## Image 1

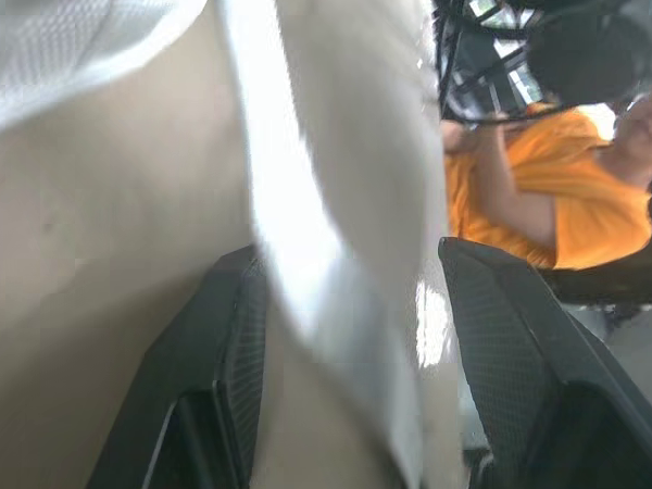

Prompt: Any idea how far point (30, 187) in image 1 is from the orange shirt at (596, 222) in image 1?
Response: 103.6 cm

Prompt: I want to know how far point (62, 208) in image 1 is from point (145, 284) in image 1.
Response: 1.9 cm

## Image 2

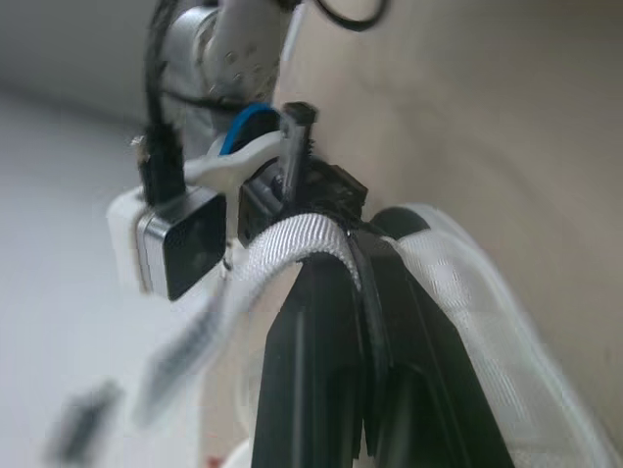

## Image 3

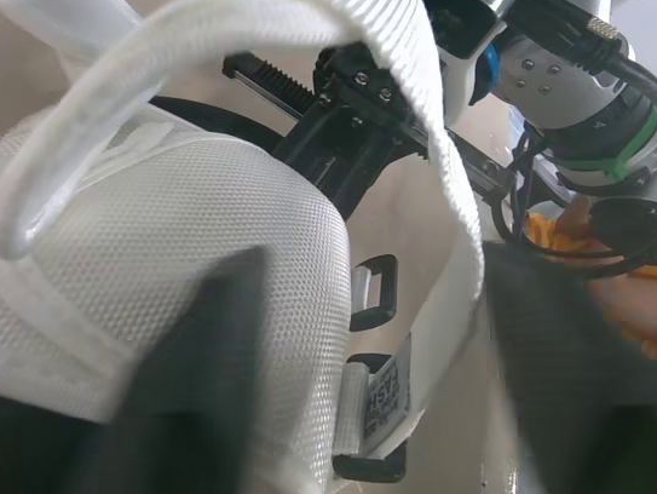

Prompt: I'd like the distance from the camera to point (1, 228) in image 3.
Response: 8.6 cm

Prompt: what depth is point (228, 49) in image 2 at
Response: 21.5 cm

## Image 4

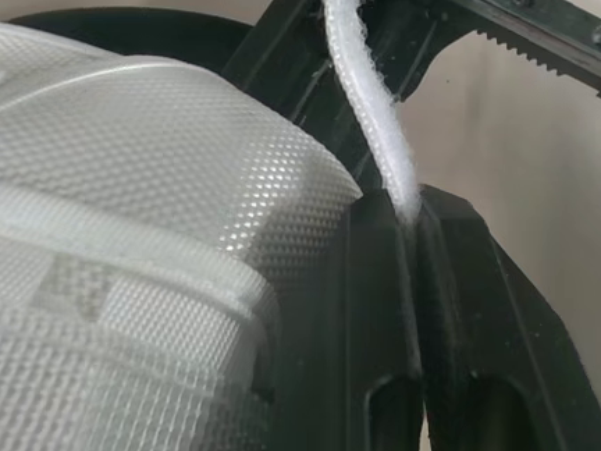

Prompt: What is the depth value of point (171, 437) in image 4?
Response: 6.7 cm

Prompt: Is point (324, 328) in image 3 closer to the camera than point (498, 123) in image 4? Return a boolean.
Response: True

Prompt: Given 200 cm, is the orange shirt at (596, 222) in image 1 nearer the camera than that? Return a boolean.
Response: True

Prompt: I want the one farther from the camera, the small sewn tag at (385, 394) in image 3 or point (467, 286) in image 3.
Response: The small sewn tag at (385, 394) in image 3

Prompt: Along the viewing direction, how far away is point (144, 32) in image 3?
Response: 8.2 cm

